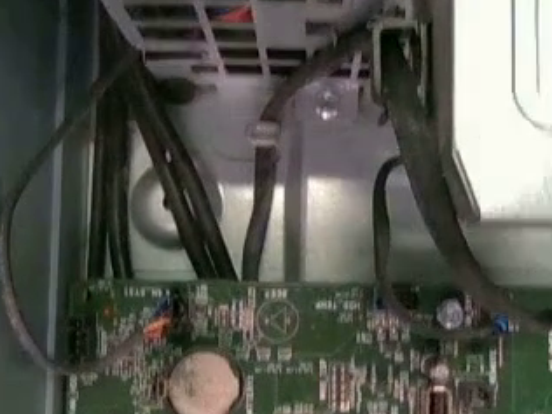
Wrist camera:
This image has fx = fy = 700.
Is the spot at pixel (261, 25) at a shallower depth than the spot at pixel (175, 173)?
=> Yes.
quick q: the spot at pixel (229, 27) under 0.14 m from the cam?
=> No.
How far off is the spot at pixel (193, 37) from whoever took this picture, in m?
=> Around 0.189 m.
Estimate depth: the spot at pixel (156, 25). Report lengths in m.
=> Around 0.181 m.
How far away does the spot at pixel (362, 32) sit from the point where this was shot, in m?
=> Around 0.174 m.
